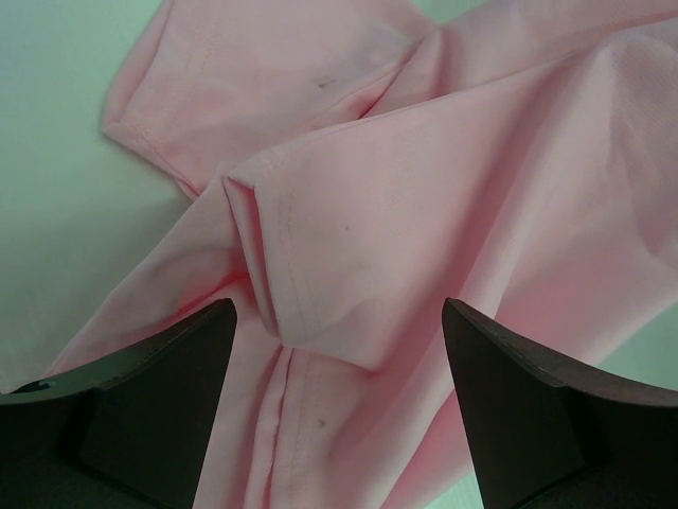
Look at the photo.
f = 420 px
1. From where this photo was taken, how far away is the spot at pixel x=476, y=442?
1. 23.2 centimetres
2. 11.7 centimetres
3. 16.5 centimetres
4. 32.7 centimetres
2
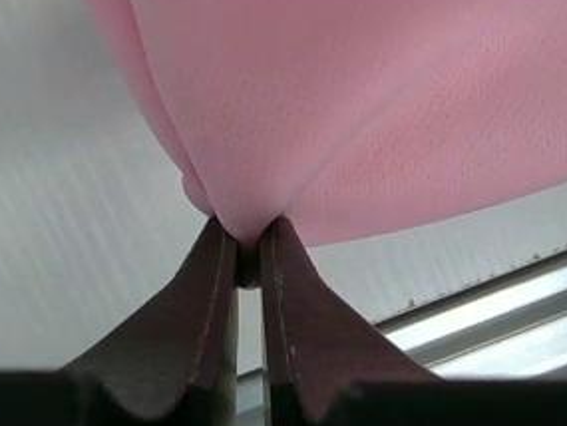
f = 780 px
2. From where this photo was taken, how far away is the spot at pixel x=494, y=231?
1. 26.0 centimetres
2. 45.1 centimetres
1
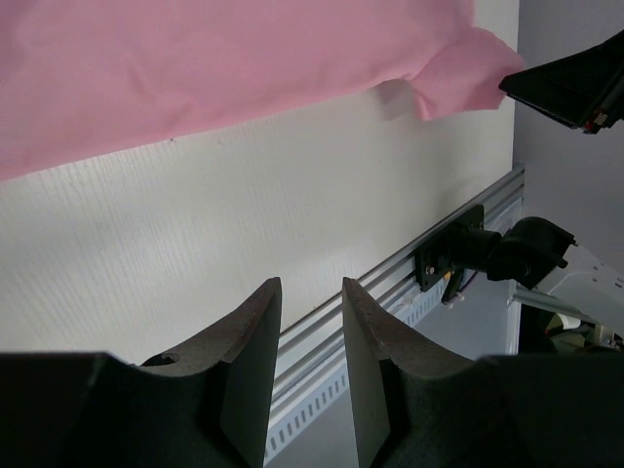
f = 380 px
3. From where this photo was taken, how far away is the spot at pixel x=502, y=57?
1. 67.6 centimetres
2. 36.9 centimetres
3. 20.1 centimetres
2
